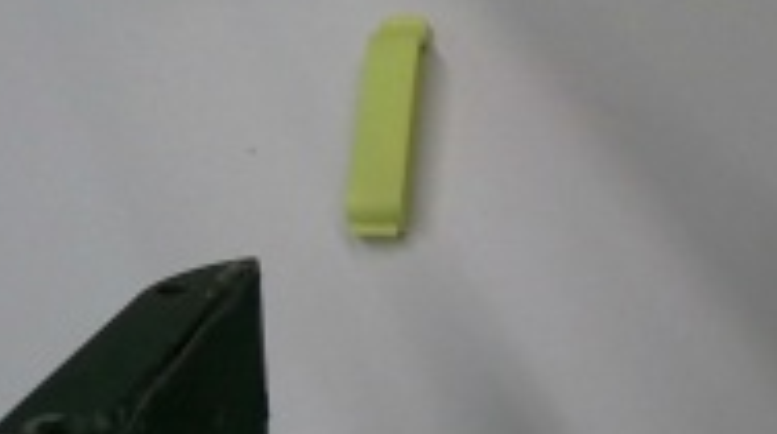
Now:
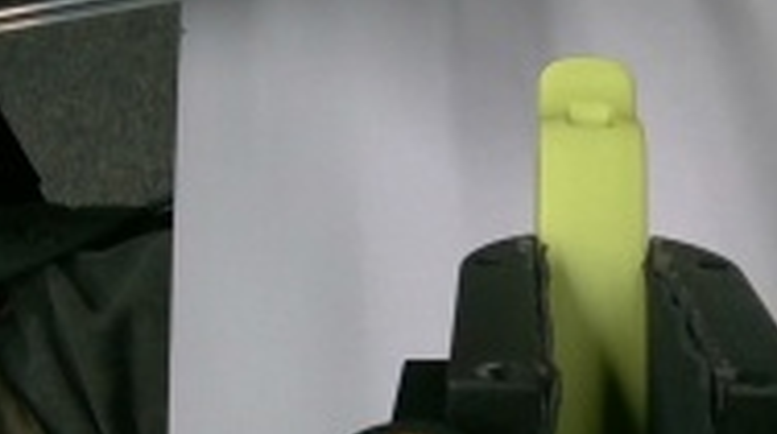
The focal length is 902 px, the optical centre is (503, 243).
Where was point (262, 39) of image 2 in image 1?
out of view
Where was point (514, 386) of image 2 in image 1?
on the gripper
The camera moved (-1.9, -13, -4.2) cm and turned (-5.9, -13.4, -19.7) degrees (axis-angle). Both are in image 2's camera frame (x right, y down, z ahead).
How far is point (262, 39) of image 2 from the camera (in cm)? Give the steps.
Same point in image 1: out of view, so can't triangulate
Depth ≈ 36.0 cm
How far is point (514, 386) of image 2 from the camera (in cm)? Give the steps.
Same point in image 1: it moves with the camera, so can't triangulate
Depth ≈ 7.0 cm
